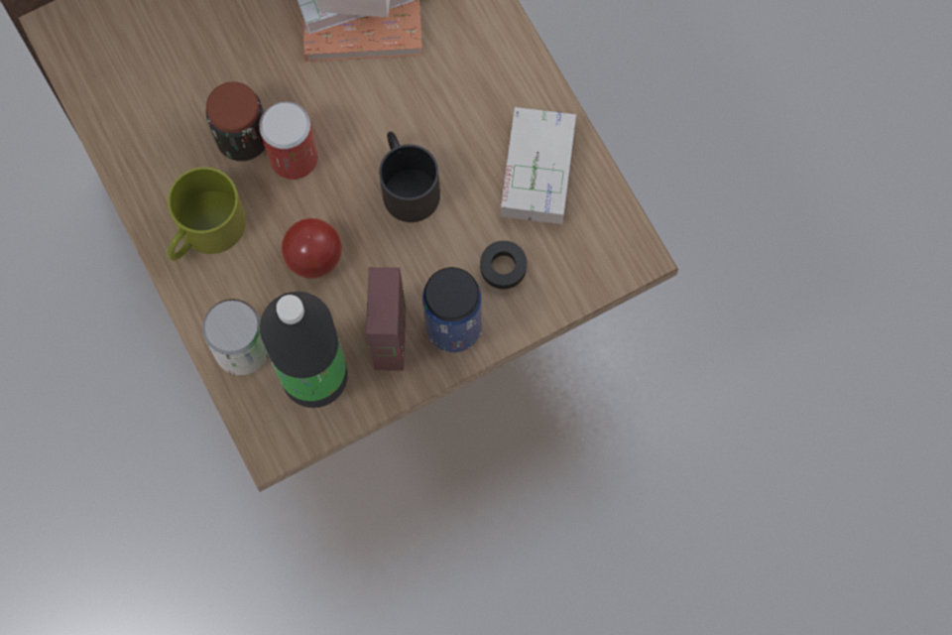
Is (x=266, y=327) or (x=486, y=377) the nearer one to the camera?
(x=266, y=327)

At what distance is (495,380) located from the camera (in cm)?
299.9

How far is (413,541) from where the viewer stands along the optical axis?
9.591ft

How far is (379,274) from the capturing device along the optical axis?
2219 millimetres

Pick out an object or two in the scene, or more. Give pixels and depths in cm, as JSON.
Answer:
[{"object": "jar", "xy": [452, 310], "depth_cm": 222.7}, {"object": "mug", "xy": [204, 212], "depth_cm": 242.3}]

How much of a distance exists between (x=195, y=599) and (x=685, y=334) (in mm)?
918

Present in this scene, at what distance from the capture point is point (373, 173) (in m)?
2.44

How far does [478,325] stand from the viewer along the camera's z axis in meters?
2.32

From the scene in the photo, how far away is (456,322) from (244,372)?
305 millimetres

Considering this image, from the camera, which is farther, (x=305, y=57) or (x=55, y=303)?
(x=55, y=303)

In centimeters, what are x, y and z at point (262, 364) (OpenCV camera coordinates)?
(-28.0, 6.2, 235.7)

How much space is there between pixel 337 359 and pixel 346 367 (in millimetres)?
119

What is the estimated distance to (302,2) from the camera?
2.45 meters

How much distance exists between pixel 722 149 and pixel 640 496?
0.63 meters

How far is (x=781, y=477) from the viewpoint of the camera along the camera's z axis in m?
2.95

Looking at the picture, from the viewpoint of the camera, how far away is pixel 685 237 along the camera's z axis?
10.064 feet

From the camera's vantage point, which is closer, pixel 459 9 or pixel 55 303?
pixel 459 9

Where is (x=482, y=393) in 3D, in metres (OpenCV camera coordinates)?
(0.011, 0.126, 2.992)
